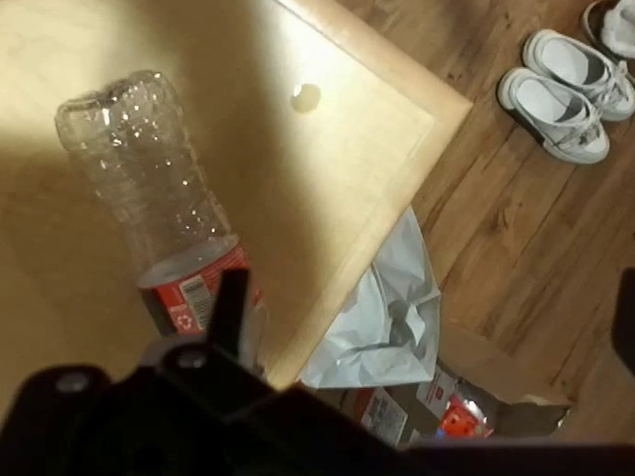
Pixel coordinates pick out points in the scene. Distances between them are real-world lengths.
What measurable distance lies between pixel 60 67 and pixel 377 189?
8.31 inches

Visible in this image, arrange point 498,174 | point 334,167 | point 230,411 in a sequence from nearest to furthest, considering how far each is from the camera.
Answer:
1. point 230,411
2. point 334,167
3. point 498,174

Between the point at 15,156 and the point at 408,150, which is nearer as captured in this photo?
the point at 15,156

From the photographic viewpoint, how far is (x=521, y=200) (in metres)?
1.34

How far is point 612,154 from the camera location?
1.36 metres

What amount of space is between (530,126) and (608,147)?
0.548 ft

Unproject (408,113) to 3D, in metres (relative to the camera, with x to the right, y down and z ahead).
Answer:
(0.060, -0.083, 0.445)

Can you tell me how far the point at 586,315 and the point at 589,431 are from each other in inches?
10.55

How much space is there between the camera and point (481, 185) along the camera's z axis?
4.320 ft

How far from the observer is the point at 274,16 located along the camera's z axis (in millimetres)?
415

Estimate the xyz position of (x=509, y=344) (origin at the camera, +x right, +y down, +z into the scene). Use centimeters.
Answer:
(39.5, 21.9, 138.5)

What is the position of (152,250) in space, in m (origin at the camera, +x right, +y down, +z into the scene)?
(-0.090, 0.007, 0.368)

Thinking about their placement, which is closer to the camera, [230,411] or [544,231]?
[230,411]

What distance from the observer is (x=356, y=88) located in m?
0.43

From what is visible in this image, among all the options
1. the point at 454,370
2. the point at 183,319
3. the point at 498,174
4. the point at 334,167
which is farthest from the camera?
the point at 498,174

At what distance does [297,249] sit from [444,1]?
93.8cm

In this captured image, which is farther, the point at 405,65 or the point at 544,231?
the point at 544,231

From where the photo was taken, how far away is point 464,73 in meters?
1.26

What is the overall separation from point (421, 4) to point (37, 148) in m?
0.97

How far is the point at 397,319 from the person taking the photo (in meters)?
1.01

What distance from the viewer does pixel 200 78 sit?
1.356 ft

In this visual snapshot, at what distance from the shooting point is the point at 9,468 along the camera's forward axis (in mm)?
89

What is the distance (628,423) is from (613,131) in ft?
2.12
